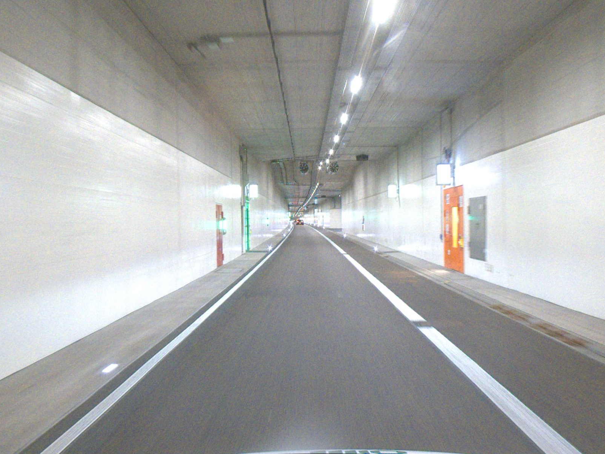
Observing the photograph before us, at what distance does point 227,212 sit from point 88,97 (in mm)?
13890

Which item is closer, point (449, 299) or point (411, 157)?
point (449, 299)

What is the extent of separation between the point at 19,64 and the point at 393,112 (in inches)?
621

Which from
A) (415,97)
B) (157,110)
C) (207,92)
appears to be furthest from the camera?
(415,97)

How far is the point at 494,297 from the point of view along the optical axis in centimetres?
1226

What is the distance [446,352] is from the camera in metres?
7.24

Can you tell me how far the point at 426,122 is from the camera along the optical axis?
22742mm

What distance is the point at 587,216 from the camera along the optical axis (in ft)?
32.1

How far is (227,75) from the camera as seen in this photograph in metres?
15.2

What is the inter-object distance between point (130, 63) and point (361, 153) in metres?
24.4

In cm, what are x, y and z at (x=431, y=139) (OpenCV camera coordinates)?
(473, -307, 2225)

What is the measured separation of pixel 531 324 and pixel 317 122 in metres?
14.5

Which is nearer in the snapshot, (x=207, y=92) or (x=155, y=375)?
(x=155, y=375)

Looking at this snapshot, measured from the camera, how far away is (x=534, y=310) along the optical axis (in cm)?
1031

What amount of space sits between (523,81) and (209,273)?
9.70 meters

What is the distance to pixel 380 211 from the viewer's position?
37.5 meters

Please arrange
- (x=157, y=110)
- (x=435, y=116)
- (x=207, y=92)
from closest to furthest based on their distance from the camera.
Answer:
1. (x=157, y=110)
2. (x=207, y=92)
3. (x=435, y=116)

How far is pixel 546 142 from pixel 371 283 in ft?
18.4

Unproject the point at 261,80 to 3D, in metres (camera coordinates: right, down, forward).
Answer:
(-1.05, -3.58, 15.67)

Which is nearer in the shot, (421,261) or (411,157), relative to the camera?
(421,261)

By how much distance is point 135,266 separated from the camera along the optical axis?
34.0ft

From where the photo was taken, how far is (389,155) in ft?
109

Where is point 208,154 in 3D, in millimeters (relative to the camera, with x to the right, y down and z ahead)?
(-2804, -2063, 18246)
